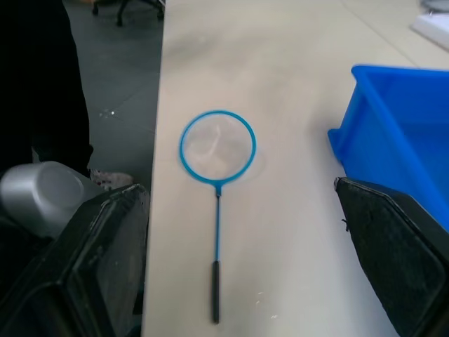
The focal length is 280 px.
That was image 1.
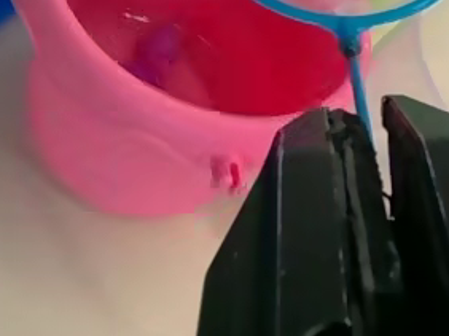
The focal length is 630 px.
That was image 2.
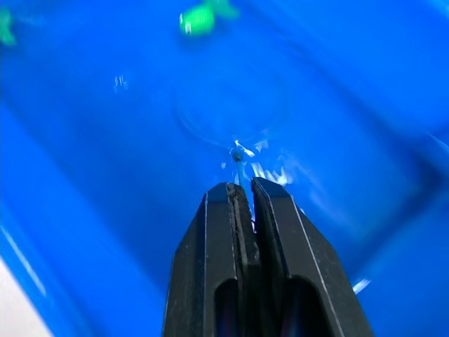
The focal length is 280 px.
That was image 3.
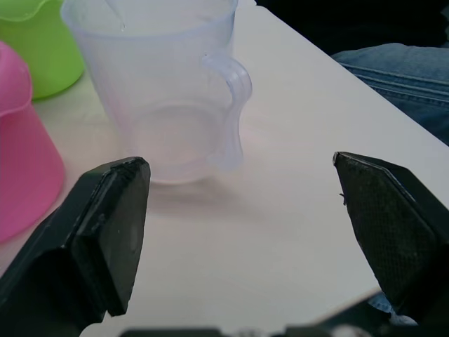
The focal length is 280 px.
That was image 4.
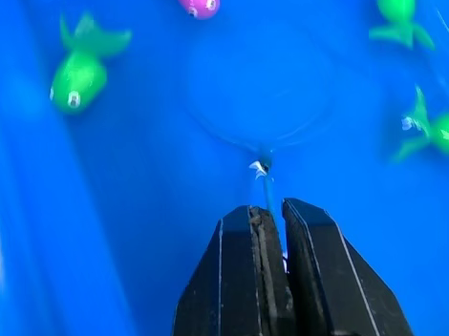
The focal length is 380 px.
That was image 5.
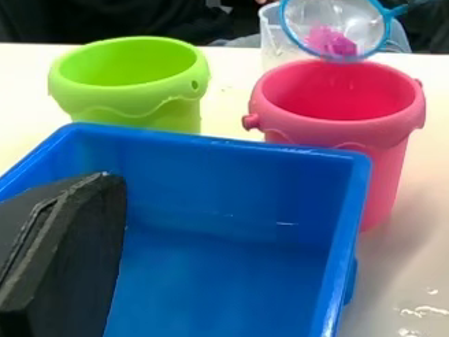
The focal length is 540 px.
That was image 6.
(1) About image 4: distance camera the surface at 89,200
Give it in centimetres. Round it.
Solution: approx. 6 cm
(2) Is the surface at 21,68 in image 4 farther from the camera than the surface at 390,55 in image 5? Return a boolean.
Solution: false
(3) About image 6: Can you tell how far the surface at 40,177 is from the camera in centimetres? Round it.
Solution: approx. 32 cm
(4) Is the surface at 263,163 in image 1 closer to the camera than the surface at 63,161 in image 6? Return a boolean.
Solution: true
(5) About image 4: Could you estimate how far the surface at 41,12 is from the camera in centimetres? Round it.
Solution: approx. 18 cm
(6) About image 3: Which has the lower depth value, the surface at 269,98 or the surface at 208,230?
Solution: the surface at 208,230
